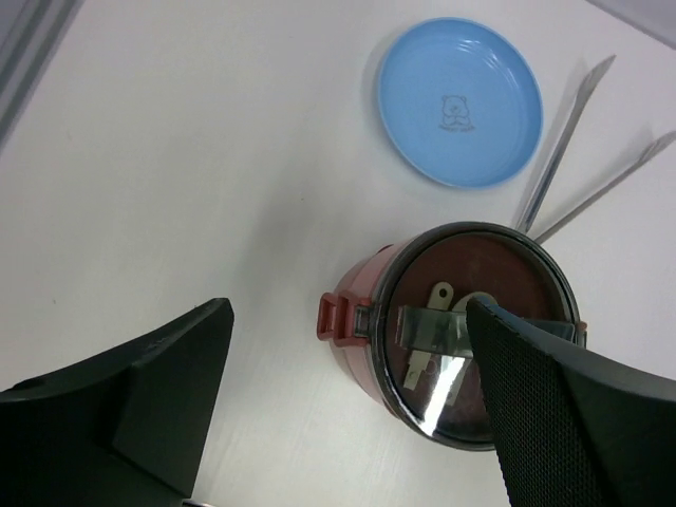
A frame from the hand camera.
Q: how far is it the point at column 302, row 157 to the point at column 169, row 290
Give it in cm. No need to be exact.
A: 19 centimetres
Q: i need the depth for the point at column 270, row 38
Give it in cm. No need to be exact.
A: 44 centimetres
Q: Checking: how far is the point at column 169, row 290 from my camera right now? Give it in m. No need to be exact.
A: 0.39 metres
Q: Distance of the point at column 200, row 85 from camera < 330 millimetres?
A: no
